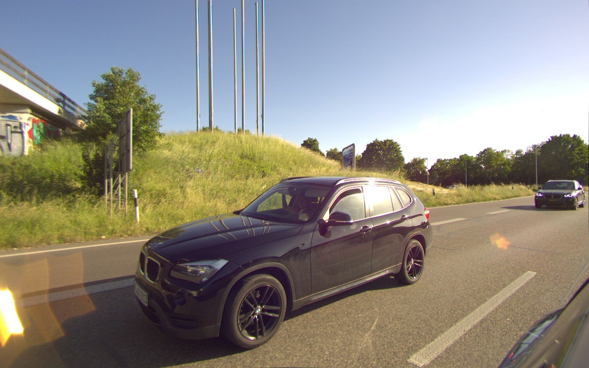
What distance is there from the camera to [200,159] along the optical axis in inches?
866

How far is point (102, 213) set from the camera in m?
8.91

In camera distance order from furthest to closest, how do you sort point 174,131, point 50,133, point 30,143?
point 174,131 → point 50,133 → point 30,143

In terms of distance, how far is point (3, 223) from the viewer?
288 inches

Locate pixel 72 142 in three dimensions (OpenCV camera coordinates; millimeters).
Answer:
(-12720, -2137, 17766)

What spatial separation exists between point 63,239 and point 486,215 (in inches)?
582

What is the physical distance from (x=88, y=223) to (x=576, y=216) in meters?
17.7

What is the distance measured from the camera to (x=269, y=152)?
2710 centimetres

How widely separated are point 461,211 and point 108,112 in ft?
70.0

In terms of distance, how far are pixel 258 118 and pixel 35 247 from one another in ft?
117

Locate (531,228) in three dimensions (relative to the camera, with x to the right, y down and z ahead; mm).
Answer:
(7384, 1426, 9335)

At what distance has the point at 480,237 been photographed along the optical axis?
312 inches

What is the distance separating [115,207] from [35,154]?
8.66 m

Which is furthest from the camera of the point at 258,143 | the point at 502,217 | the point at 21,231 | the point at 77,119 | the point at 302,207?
the point at 258,143

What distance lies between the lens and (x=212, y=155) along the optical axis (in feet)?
74.1

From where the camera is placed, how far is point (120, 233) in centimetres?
794

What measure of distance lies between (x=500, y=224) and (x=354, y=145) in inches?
1863

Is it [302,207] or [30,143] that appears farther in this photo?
[30,143]

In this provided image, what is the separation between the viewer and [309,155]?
105 feet

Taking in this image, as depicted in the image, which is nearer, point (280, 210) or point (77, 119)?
point (280, 210)

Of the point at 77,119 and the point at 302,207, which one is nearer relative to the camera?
the point at 302,207

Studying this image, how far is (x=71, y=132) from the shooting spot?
20.8m

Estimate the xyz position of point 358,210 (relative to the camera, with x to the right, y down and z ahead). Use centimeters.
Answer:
(91, 39, 410)
